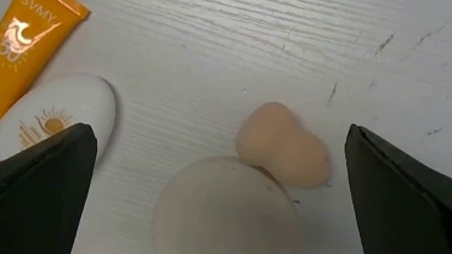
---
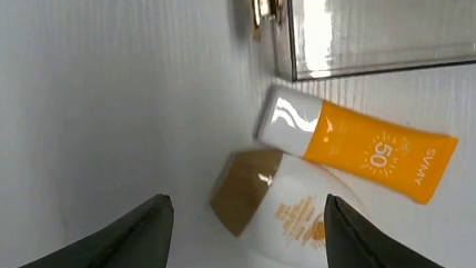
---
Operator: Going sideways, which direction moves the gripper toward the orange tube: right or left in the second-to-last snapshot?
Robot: left
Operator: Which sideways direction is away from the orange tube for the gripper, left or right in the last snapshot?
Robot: left
